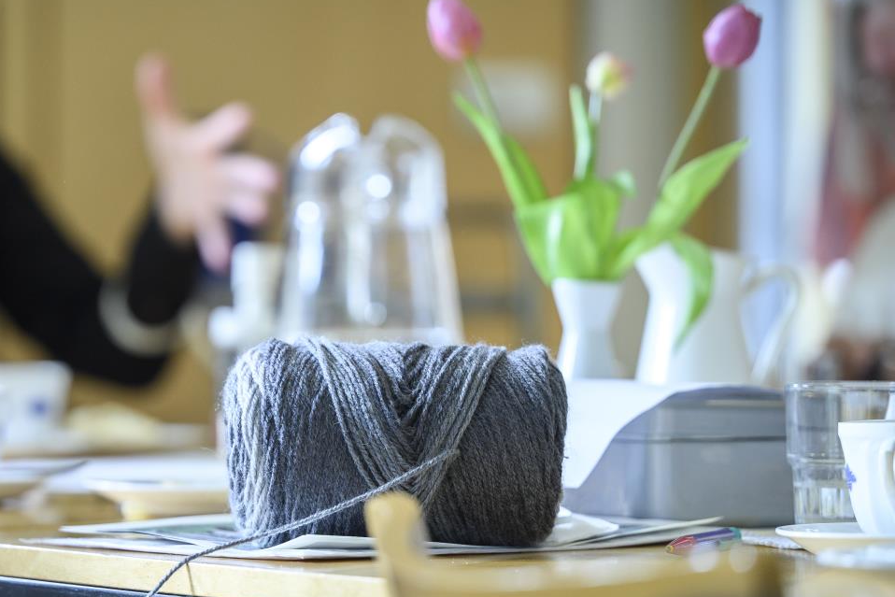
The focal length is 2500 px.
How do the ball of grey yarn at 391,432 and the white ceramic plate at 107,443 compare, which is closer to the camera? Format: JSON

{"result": "ball of grey yarn"}

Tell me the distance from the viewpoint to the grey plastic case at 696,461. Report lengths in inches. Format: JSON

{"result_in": 53.1}

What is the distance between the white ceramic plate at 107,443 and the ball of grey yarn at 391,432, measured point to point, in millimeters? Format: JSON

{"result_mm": 830}

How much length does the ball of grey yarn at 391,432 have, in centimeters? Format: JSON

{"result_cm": 17.0}

